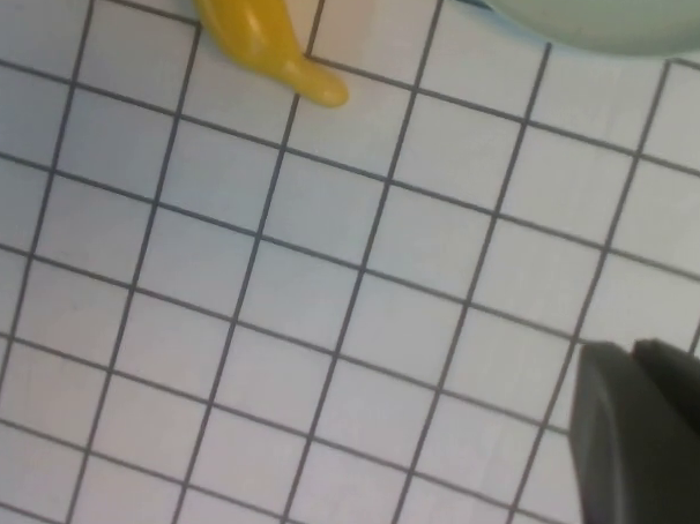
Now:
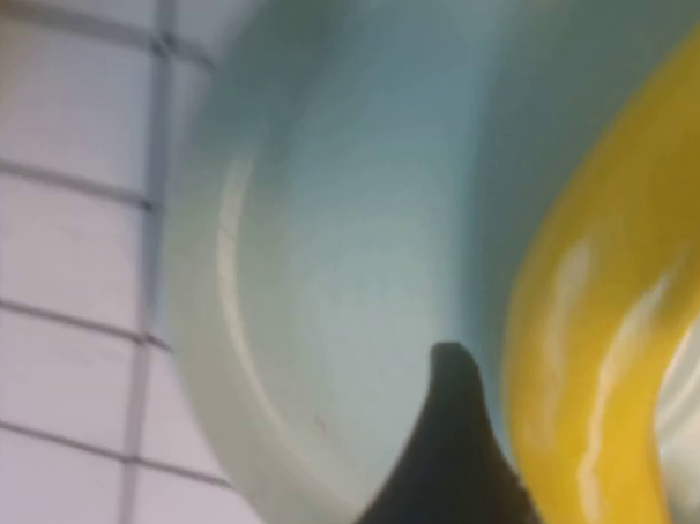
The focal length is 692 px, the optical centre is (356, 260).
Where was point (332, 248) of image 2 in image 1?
out of view
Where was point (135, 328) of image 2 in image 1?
out of view
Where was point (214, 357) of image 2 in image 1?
out of view
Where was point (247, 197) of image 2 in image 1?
out of view
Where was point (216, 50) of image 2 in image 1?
out of view
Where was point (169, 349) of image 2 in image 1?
out of view
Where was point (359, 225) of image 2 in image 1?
out of view
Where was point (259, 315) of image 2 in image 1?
out of view
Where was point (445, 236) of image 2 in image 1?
out of view
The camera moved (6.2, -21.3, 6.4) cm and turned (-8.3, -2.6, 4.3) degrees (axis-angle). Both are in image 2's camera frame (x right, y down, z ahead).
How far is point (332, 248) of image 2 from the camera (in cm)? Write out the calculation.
Match in image 1: out of view, so can't triangulate
Estimated depth: about 18.5 cm
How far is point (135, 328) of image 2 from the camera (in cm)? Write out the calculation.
Match in image 1: out of view, so can't triangulate
Estimated depth: about 20.2 cm
